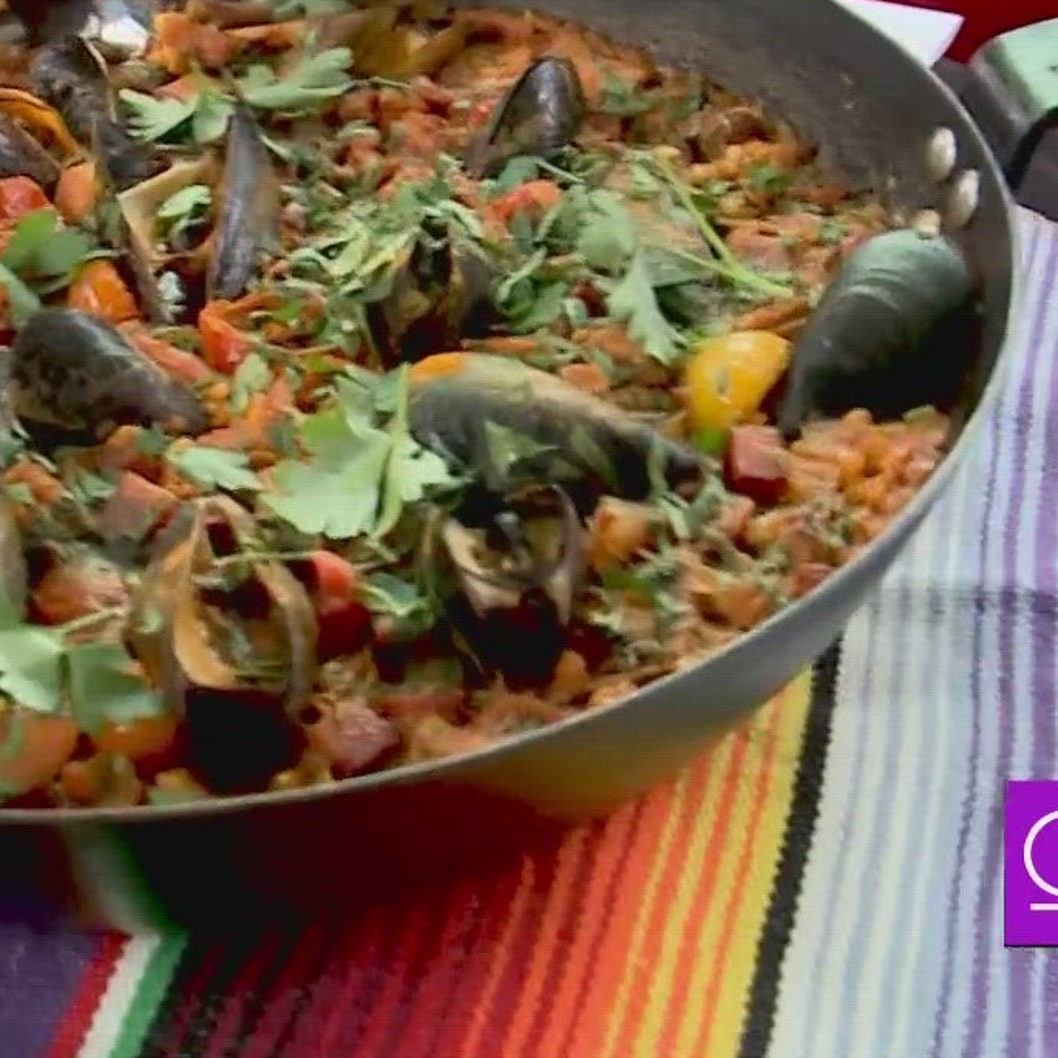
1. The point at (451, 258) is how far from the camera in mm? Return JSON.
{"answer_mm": 705}
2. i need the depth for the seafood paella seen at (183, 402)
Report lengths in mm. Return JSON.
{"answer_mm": 674}
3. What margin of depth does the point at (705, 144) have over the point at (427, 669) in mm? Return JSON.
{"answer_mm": 188}
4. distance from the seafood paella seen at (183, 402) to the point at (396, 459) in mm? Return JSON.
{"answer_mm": 61}
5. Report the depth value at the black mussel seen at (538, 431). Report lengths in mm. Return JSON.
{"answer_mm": 636}
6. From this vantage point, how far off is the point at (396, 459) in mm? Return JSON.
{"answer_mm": 633}
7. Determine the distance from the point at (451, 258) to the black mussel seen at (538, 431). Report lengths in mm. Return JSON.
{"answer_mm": 79}
